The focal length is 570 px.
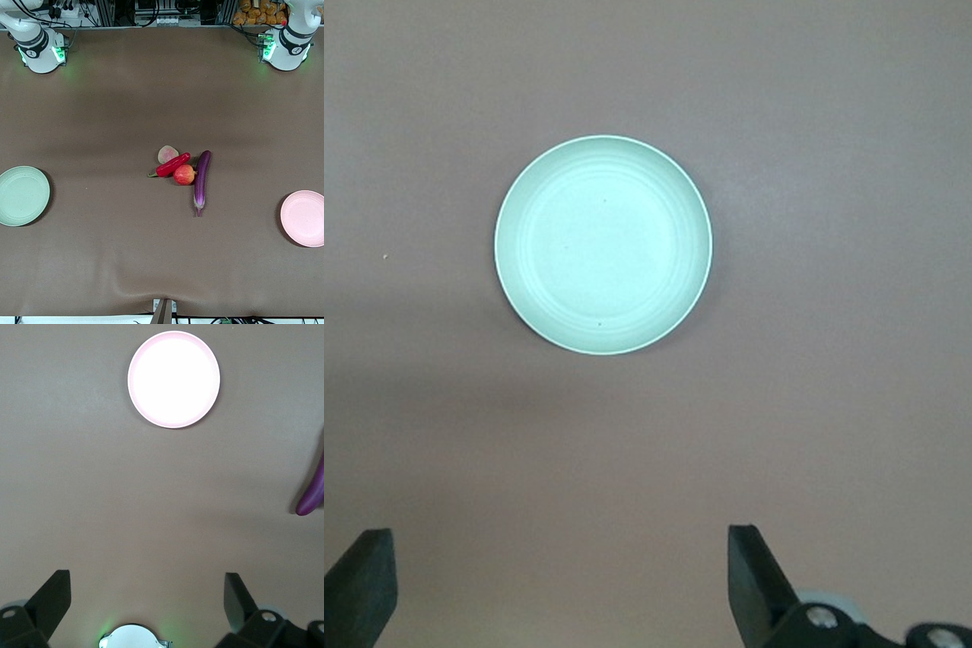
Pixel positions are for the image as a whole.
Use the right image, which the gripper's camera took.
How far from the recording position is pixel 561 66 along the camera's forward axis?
0.579m

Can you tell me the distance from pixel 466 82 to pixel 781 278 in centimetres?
39.2

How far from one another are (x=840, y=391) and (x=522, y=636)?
47.0 centimetres

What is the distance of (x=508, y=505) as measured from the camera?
2.089 ft

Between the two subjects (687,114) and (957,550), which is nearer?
(687,114)

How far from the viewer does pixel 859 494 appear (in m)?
0.662

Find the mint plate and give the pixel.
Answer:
(602, 244)

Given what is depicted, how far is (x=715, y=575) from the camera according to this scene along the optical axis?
2.175 feet

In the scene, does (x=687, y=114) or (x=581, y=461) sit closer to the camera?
(x=687, y=114)

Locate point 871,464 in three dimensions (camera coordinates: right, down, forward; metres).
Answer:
(0.252, 0.160, 0.658)

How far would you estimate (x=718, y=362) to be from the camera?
632 mm

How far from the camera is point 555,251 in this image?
59.7cm

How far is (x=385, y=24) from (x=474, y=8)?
94 mm

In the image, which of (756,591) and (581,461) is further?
(581,461)

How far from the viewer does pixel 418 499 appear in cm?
62.9

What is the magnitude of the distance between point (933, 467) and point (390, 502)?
62.3 centimetres

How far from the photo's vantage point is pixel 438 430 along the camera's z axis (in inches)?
24.44

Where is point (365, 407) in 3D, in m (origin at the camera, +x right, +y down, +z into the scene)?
(-0.320, 0.095, 0.612)
